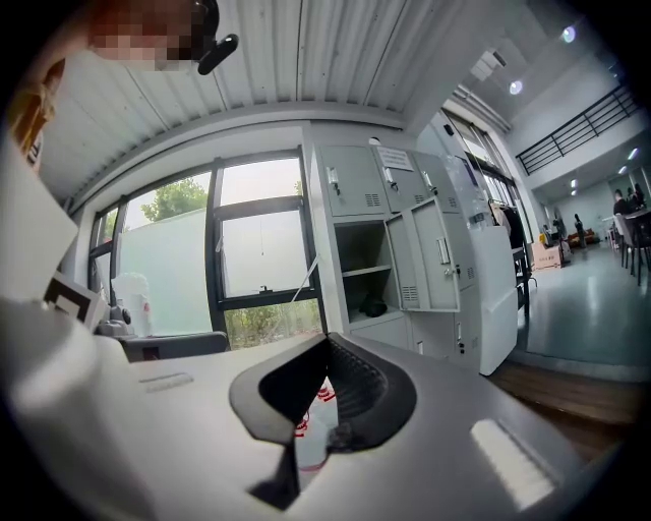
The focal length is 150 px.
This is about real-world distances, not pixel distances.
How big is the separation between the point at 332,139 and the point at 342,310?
1.42 m

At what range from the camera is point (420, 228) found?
532mm

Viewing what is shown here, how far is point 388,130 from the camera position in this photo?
1.28 meters

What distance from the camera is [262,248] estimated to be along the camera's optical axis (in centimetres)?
127.2

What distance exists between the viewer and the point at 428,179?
2.372 ft

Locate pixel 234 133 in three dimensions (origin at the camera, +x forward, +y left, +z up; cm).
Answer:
(107.4, 87.2, 116.9)

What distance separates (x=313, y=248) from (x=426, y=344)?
1021mm

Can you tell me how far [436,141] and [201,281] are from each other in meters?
2.92

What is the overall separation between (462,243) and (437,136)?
171.4 cm

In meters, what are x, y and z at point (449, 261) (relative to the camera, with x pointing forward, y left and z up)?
(0.443, -0.413, -0.009)

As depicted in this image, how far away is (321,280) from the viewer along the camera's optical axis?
1.09m

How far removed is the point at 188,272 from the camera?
44.23 inches

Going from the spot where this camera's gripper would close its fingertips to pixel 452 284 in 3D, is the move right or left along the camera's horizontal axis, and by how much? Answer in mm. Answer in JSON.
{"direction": "right", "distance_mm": 431}

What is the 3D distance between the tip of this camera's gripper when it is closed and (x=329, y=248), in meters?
0.53

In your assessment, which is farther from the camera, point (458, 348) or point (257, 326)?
point (257, 326)

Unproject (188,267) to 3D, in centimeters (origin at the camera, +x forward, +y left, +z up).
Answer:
(112.9, 127.5, -8.2)

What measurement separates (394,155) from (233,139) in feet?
4.78

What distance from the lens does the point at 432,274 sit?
1.638ft

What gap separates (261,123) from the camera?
3.685 feet

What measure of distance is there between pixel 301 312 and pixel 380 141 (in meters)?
1.76

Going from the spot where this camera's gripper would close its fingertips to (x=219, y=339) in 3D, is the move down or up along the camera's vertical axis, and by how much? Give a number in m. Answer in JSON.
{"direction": "down", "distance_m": 0.038}

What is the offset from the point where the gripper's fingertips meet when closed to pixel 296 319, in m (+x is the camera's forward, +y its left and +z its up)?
(1.130, 0.254, -0.462)

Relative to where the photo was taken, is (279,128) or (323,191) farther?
(279,128)

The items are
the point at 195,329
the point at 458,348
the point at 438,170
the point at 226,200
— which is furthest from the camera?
the point at 226,200

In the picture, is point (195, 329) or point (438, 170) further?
point (195, 329)

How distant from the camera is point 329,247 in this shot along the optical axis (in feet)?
2.06

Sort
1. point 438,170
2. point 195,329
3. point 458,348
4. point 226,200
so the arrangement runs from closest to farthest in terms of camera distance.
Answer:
point 458,348 → point 438,170 → point 195,329 → point 226,200
